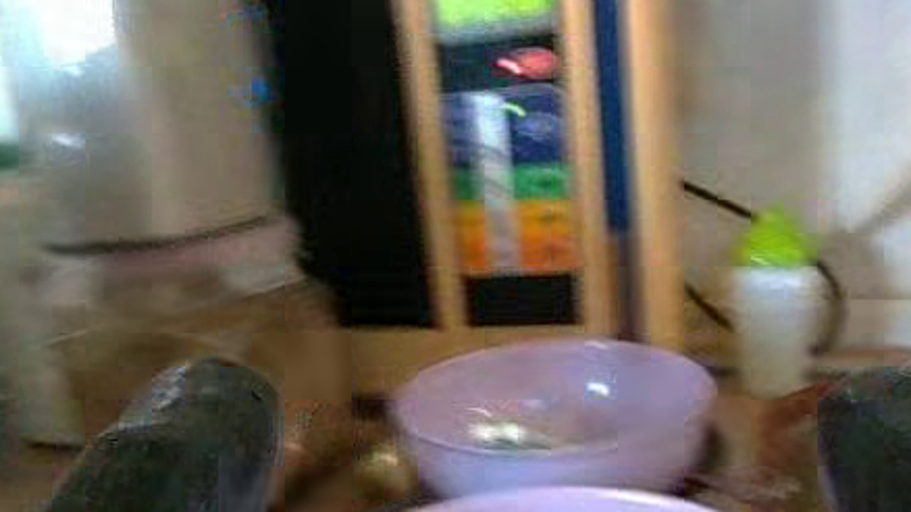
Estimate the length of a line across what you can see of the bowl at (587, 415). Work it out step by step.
True span ≈ 13.6 cm
Edges: (396, 421), (706, 412)
Apparent span = sqrt((706 - 396)^2 + (421 - 412)^2) = 310 px
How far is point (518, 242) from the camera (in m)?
0.470
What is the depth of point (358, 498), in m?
0.437
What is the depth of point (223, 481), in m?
0.082
